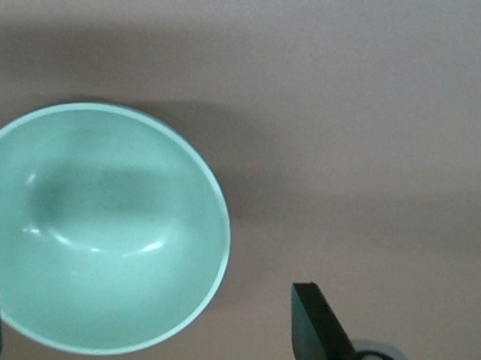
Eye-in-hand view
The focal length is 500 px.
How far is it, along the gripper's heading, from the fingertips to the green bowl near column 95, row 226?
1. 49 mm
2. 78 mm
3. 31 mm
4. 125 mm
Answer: 4. 125 mm
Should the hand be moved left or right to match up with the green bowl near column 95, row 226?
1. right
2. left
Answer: 2. left
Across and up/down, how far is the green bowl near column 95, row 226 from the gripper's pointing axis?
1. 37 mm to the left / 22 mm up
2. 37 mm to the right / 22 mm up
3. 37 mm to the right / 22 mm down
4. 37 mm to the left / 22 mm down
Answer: 4. 37 mm to the left / 22 mm down
